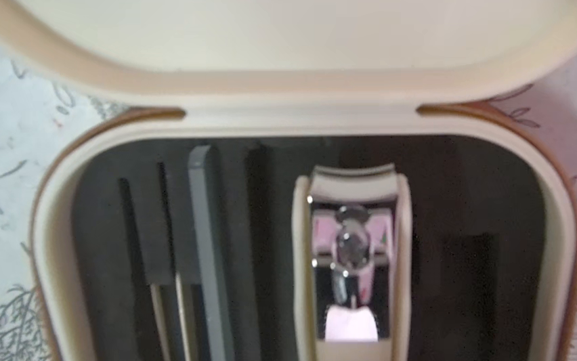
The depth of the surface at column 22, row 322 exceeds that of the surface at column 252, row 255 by 29 millimeters.
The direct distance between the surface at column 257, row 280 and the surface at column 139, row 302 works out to 28 millimeters.
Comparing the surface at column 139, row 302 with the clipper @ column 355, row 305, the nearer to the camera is the clipper @ column 355, row 305.
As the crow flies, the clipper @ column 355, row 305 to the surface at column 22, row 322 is 93 millimeters.
